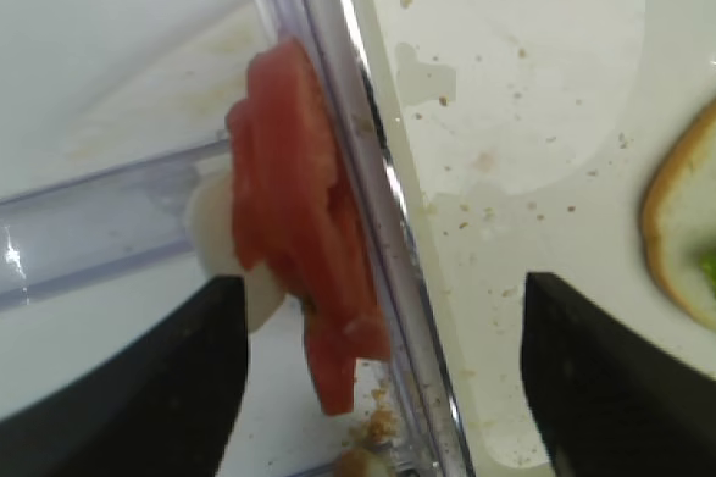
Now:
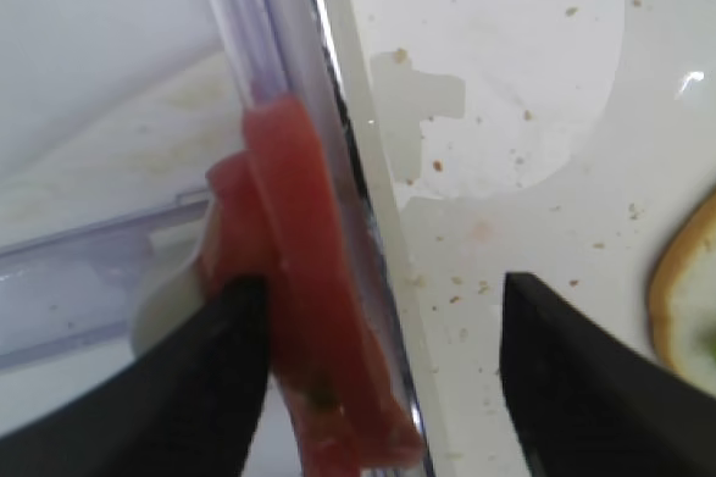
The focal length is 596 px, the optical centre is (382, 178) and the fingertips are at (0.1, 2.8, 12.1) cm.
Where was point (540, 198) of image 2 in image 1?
[537, 129]
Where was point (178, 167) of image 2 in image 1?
[219, 105]
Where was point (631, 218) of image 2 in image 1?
[621, 148]
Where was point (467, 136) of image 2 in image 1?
[469, 73]
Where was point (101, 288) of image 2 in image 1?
[155, 214]
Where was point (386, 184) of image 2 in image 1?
[398, 120]
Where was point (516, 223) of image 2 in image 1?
[516, 154]
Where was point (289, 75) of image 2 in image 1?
[312, 22]
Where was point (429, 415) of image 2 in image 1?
[445, 332]
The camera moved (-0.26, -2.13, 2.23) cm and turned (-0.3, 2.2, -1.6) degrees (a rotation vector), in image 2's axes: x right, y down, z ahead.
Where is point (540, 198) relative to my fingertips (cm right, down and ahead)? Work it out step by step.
In image 1: (537, 129)
Lens distortion: small
Corrected for the turn = (537, 129) rotated by (0.3, -2.2, 1.6) degrees = (514, 130)
Disparity in y = 130 − 198 = -68 px
Pixels from centre = 130 − 178 = -48 px
Depth = (focal length × move down − pixels from centre × move ahead) / disparity = (596 × (-2.13) − (-48) × 2.23) / (-68) = (-1269.48 − (-107.04)) / (-68) = -1162.44 / (-68) = 17.1 cm
Right of the camera = (x − centre x) × depth / focal length = (540 − 382) × 17.1 / 596 = 4.5 cm
Down from the camera = (y − centre y) × depth / focal length = (198 − 178) × 17.1 / 596 = 0.6 cm
From the fingertips = (right, down, depth) − fingertips = (4.5, 0.6, 17.1) − (0.1, 2.8, 12.1) = (4.4, -2.2, 5.0) cm
Would the fingertips close on that exact spot? no
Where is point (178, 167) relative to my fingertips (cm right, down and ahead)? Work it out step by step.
In image 1: (219, 105)
Lens distortion: small
Corrected for the turn = (219, 105) rotated by (0.3, -2.2, 1.6) degrees = (196, 96)
Disparity in y = 96 − 167 = -71 px
Pixels from centre = 96 − 178 = -82 px
Depth = (focal length × move down − pixels from centre × move ahead) / disparity = (596 × (-2.13) − (-82) × 2.23) / (-71) = (-1269.48 − (-182.86)) / (-71) = -1086.62 / (-71) = 15.3 cm
Right of the camera = (x − centre x) × depth / focal length = (178 − 382) × 15.3 / 596 = -5.2 cm
Down from the camera = (y − centre y) × depth / focal length = (167 − 178) × 15.3 / 596 = -0.3 cm
From the fingertips = (right, down, depth) − fingertips = (-5.2, -0.3, 15.3) − (0.1, 2.8, 12.1) = (-5.3, -3.1, 3.2) cm
Would the fingertips close on that exact spot? no
